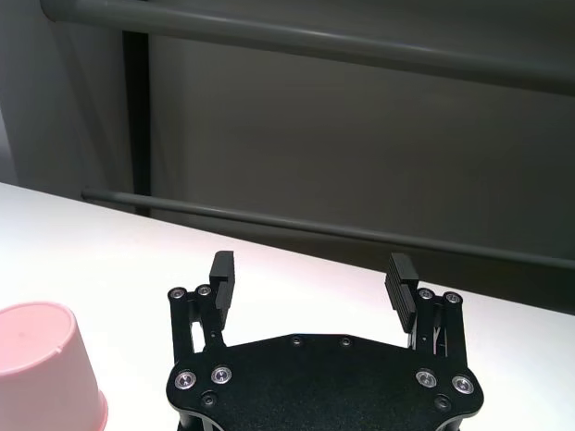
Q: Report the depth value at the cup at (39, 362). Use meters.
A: approx. 0.172 m
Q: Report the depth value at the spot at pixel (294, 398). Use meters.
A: approx. 0.099 m
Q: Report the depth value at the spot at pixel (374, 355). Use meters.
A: approx. 0.112 m
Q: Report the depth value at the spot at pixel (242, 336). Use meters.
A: approx. 0.314 m
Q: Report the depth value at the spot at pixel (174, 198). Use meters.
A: approx. 0.976 m
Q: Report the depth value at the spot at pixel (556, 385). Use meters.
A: approx. 0.313 m
